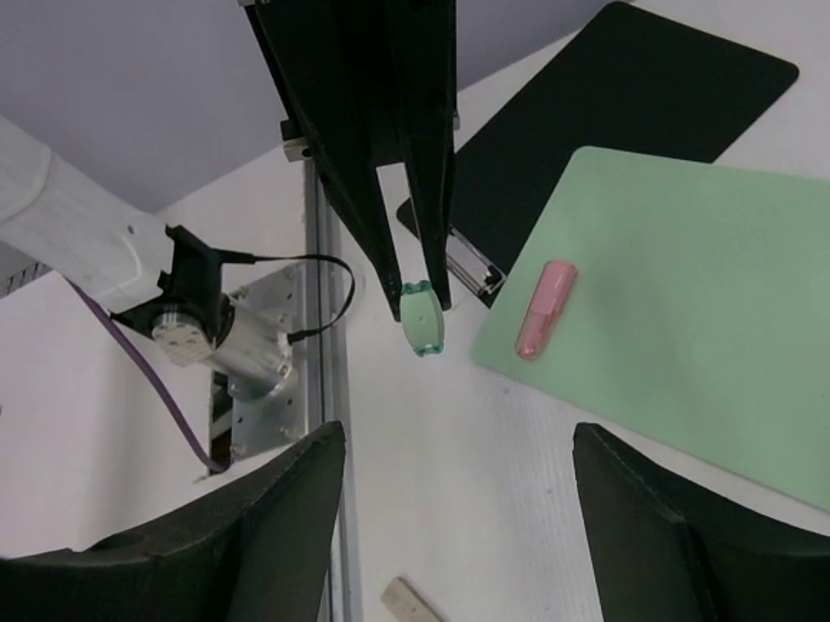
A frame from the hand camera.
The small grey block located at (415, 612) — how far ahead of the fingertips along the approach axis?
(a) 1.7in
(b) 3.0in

a

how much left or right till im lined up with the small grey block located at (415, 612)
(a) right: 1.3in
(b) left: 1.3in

b

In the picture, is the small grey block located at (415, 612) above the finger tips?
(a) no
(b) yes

a

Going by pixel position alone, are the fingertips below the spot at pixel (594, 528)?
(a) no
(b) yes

a

